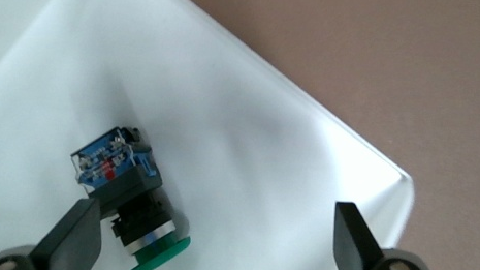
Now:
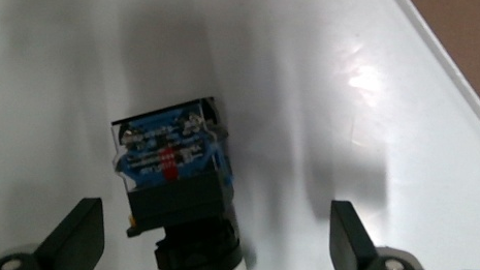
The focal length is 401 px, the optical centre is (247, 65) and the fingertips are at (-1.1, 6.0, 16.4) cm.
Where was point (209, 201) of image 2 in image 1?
[135, 184]
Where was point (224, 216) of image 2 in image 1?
[149, 194]
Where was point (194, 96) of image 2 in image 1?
[114, 125]
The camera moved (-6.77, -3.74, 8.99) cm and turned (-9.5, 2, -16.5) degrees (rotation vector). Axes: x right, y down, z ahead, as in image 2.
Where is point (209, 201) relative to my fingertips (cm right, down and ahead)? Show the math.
Match in image 1: (135, 184)
Lens distortion: small
With the camera's turn undone = (135, 184) rotated by (9.5, -2, 16.5) degrees = (104, 79)
Disparity in y = 79 - 201 = -122 px
Pixels from centre = 79 - 65 = 14 px
Depth = (focal length * move down - pixels from centre * move ahead) / disparity = (401 * (-3.74) - 14 * 8.99) / (-122) = (-1499.74 - 125.86) / (-122) = -1625.6 / (-122) = 13.3 cm
Right of the camera = (x - centre x) * depth / focal length = (209 - 247) * 13.3 / 401 = -1.3 cm
Down from the camera = (y - centre y) * depth / focal length = (201 - 65) * 13.3 / 401 = 4.5 cm
From the fingertips = (right, down, depth) - fingertips = (-1.3, 4.5, 13.3) - (-1.1, 6.0, 16.4) = (-0.2, -1.5, -3.1) cm
Between the fingers? maybe
